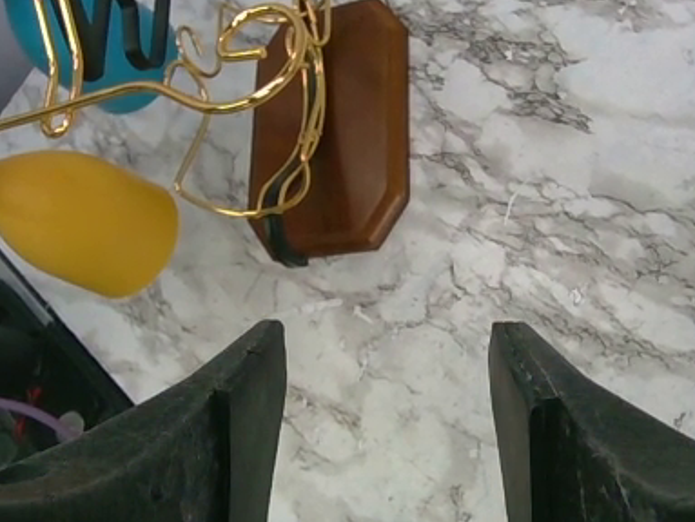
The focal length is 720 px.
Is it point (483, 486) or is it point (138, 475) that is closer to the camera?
point (138, 475)

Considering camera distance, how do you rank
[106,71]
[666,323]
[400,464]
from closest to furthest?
[106,71] → [666,323] → [400,464]

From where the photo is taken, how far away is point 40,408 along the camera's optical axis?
0.639 metres

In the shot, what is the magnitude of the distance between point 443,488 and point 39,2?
1.185 feet

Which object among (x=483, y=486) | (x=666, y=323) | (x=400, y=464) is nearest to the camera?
(x=666, y=323)

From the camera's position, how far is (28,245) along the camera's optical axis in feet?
1.355

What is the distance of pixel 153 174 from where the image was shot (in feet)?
2.164

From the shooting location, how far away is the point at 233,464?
10.4 cm

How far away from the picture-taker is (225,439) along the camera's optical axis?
10.1 centimetres

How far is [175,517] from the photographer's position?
0.080m

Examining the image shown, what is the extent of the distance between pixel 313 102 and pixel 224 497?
475 millimetres

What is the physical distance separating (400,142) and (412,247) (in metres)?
0.081

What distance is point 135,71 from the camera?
38.8cm

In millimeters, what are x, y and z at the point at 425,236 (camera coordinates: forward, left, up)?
(519, -57, 18)

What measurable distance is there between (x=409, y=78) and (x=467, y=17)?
0.216 feet

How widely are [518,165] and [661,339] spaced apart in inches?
6.13

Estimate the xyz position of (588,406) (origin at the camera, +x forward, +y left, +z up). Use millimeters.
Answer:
(93, -32, -19)

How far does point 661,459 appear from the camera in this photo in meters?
0.073

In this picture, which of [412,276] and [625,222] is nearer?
[625,222]

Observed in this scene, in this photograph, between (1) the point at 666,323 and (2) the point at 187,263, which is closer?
(1) the point at 666,323

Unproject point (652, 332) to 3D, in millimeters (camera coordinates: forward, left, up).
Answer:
(431, -191, -45)

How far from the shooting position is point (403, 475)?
1.589 feet

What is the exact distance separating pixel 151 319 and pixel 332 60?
26.3 centimetres
